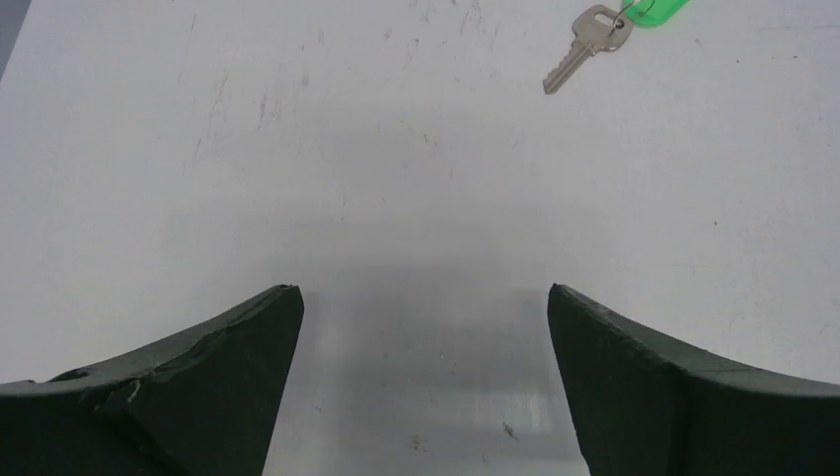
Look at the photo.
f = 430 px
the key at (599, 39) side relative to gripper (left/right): right
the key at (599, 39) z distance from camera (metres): 0.203
